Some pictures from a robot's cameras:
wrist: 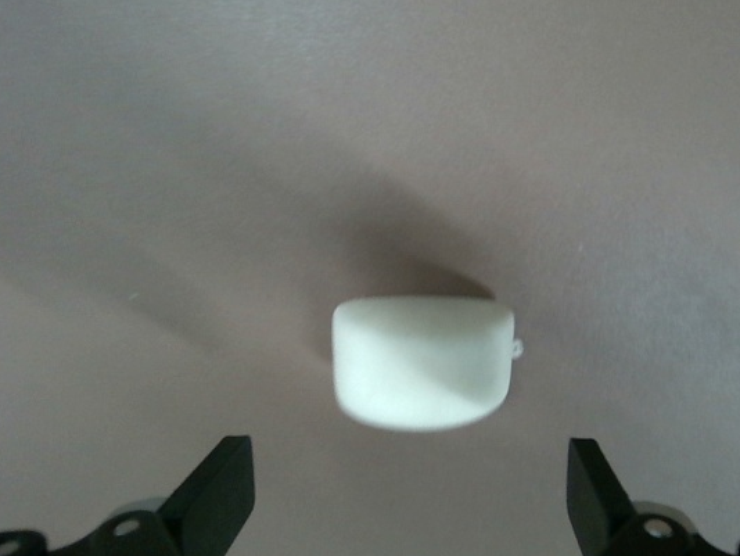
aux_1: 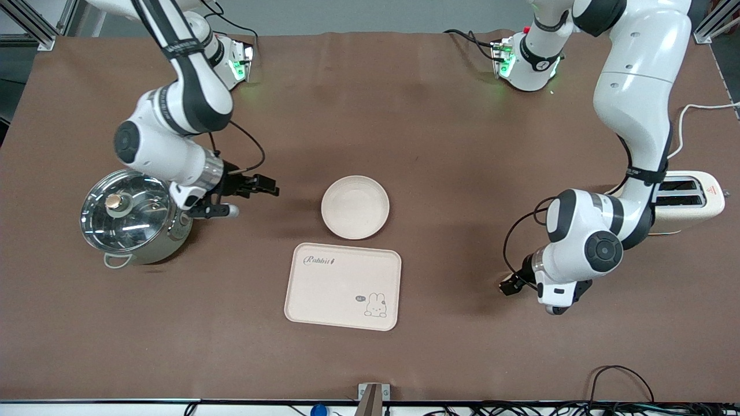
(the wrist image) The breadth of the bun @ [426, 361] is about 6 cm.
